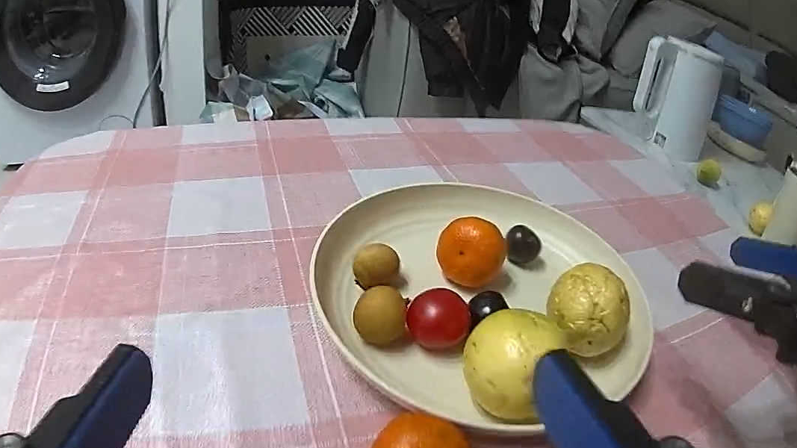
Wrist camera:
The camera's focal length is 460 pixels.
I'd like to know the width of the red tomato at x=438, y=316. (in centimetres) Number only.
3.2
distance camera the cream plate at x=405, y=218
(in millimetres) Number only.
313
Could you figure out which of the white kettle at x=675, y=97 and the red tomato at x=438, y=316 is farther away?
white kettle
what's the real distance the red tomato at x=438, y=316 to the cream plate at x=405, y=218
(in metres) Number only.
0.110
